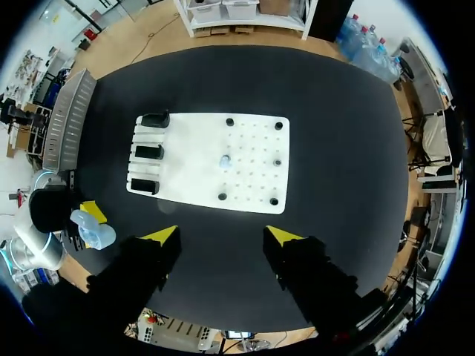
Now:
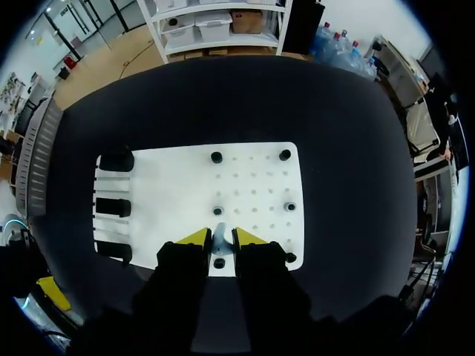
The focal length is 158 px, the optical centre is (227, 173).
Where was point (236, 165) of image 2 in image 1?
[243, 129]
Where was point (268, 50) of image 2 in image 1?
[294, 33]
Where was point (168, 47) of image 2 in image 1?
[194, 22]
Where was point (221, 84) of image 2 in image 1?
[239, 69]
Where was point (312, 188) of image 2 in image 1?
[298, 154]
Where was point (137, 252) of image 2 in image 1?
[163, 188]
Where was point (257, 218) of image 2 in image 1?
[253, 167]
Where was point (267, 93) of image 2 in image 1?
[274, 79]
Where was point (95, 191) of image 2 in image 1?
[133, 143]
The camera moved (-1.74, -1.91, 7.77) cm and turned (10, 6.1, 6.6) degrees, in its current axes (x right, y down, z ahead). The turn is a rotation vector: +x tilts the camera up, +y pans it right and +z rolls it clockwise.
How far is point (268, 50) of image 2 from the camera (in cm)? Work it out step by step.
In image 1: (294, 33)
Lens distortion: too large to triangulate
Estimated depth ~ 120.4 cm
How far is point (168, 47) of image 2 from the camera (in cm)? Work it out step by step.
In image 1: (194, 22)
Lens distortion: too large to triangulate
Estimated depth ~ 106.5 cm
